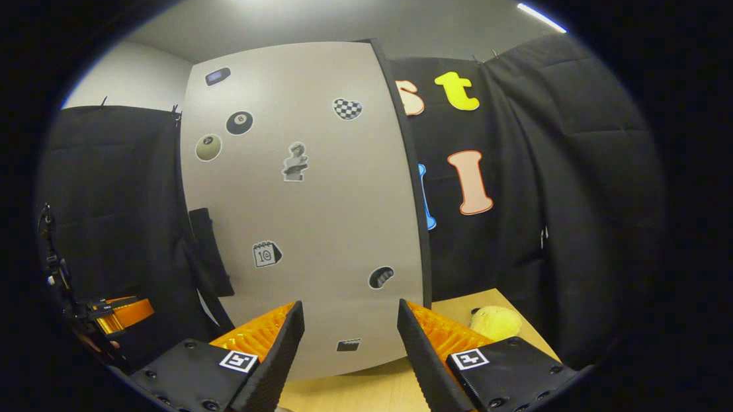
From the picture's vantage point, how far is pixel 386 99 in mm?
310

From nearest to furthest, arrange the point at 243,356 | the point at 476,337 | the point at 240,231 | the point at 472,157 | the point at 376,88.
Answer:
the point at 243,356
the point at 476,337
the point at 240,231
the point at 376,88
the point at 472,157

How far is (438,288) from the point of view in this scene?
0.835 m

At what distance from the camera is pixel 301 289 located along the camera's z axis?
27.9cm

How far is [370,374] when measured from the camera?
376mm

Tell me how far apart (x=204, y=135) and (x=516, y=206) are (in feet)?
3.477

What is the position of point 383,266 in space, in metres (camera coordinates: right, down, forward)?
(0.028, 0.108, 0.321)

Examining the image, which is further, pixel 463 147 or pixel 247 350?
pixel 463 147

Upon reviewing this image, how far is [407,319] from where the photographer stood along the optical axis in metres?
0.119

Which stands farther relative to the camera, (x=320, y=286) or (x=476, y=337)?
(x=320, y=286)

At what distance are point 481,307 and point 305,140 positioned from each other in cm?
82.9

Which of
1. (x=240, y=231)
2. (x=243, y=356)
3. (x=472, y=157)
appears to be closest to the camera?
(x=243, y=356)

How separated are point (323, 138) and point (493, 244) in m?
0.881

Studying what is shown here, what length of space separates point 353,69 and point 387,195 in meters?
0.253

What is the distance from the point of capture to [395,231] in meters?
0.324

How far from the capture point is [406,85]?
0.865 meters

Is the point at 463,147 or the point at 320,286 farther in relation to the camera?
the point at 463,147

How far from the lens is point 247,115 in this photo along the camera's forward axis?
243 millimetres

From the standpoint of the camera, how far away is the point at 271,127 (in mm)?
256

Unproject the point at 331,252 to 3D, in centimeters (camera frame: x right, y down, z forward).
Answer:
(-4.9, 7.6, 29.3)

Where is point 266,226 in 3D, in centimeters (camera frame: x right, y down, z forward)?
(-13.3, 3.0, 26.0)

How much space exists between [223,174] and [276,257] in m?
0.151

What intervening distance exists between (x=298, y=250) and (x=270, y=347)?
0.681 ft
